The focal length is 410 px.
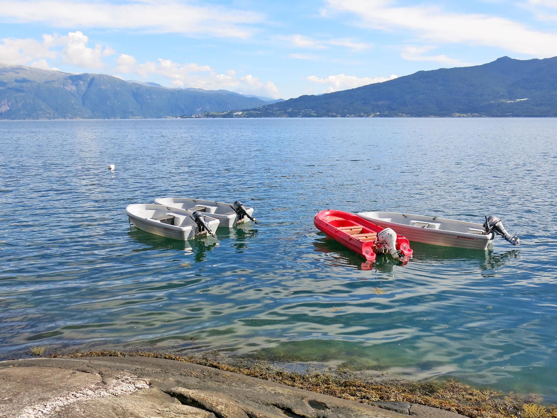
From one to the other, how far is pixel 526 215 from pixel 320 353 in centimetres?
2010

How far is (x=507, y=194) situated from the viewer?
30.6 meters

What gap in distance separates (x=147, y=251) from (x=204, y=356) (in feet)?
32.9

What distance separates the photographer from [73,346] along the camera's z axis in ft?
35.6

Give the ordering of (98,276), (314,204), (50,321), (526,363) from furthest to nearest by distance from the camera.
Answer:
(314,204)
(98,276)
(50,321)
(526,363)

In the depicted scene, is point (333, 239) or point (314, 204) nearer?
point (333, 239)

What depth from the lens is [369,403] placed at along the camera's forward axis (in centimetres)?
809

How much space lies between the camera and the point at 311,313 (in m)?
12.9

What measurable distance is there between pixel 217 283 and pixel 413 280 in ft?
24.4

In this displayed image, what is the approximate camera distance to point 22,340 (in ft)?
36.7

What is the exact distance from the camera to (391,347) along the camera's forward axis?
10883mm

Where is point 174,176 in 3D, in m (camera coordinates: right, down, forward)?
(-10.14, -3.14, 40.31)

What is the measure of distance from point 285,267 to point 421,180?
81.9 ft

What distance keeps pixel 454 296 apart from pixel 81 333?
11.9 m

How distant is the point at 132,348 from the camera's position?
10695 mm

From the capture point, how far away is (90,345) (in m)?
11.0

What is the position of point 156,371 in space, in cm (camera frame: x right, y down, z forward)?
(-261, 347, 885)

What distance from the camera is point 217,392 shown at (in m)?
7.85

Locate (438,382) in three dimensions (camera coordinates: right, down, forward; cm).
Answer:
(361, 392, 934)

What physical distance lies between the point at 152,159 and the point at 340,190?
32.2 meters

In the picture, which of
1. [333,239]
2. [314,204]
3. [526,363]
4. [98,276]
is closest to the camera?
[526,363]

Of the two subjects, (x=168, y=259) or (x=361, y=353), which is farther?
(x=168, y=259)

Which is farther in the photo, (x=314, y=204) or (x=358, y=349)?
(x=314, y=204)
